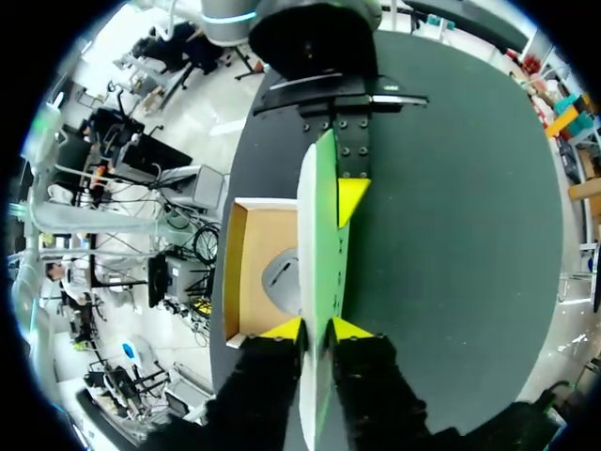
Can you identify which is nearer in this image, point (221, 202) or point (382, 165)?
point (382, 165)

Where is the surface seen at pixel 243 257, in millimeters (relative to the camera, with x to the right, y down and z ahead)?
(-104, 24, 276)

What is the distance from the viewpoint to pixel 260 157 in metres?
0.29

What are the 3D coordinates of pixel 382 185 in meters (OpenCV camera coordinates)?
(0.092, -0.075, 0.247)

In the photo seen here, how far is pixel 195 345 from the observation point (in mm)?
1231

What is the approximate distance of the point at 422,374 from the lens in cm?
21.5

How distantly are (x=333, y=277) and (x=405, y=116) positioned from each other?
0.919 feet

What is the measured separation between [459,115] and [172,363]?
8.133 feet

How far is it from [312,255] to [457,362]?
30.8 cm

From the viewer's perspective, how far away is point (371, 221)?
0.25m

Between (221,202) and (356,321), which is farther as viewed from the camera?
(221,202)

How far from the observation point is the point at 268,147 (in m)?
0.29

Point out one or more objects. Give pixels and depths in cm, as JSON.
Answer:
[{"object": "tray", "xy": [237, 272], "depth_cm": 26.6}]

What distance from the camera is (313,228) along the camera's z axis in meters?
0.10

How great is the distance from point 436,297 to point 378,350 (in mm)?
202

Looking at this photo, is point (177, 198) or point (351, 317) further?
point (177, 198)

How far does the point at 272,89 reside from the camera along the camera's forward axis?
0.384ft

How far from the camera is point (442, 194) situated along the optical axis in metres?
0.23
